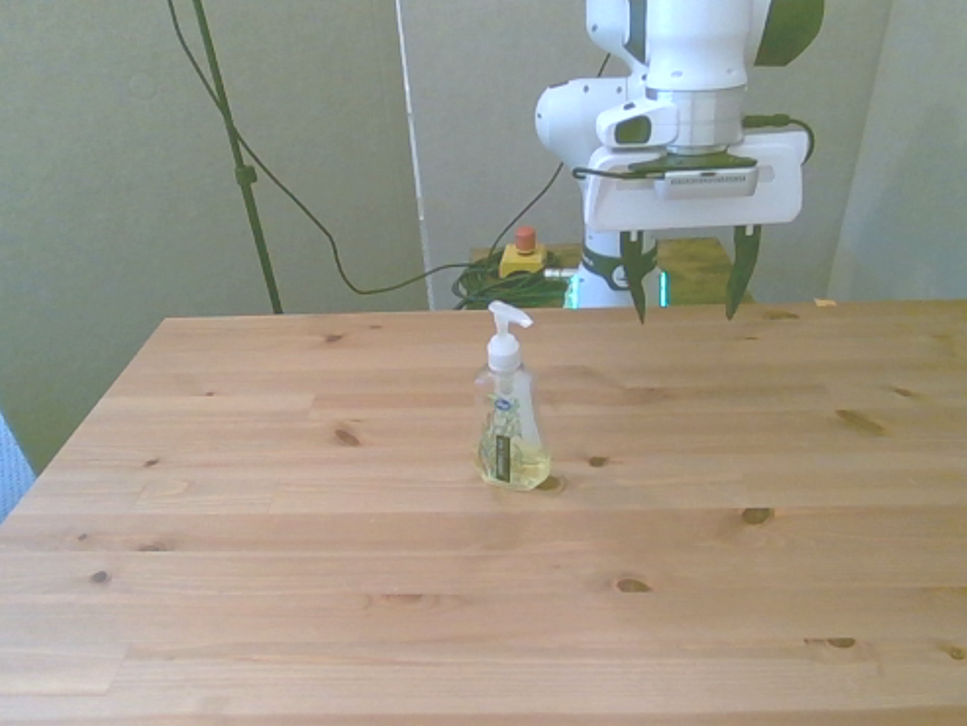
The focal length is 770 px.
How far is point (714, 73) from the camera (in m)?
0.622
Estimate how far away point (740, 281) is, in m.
0.731
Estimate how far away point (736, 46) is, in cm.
62.1
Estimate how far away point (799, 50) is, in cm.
70.1
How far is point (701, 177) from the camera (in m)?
0.684
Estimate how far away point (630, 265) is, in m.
0.728
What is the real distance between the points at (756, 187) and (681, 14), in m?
0.165
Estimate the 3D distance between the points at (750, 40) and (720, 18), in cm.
10.3
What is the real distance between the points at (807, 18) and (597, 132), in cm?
21.3
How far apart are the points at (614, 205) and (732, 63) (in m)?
0.150
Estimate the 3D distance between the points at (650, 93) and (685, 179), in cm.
8.2
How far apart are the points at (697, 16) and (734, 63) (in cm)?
5.2
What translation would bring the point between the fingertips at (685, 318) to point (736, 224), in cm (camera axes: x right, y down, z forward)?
3.5, -8.4, -5.2
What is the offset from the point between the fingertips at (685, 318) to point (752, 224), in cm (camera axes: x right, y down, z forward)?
4.8, -8.3, -5.6
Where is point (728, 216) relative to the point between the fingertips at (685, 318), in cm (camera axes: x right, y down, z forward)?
2.4, -8.8, -6.6
